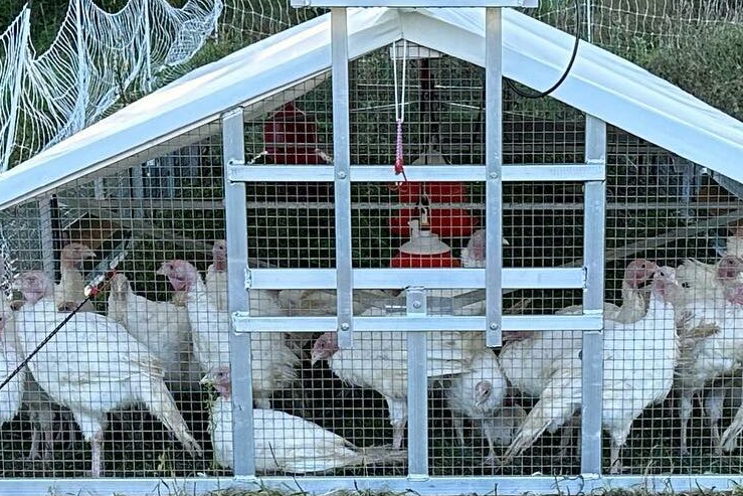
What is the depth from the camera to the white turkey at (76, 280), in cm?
485.5
